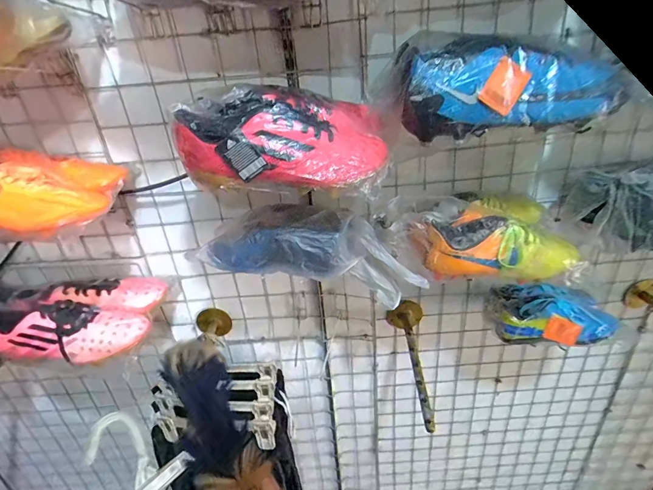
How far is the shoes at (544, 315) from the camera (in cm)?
63.4
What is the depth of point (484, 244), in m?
0.496
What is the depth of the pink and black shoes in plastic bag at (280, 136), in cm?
45.3
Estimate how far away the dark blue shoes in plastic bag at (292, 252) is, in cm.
54.1
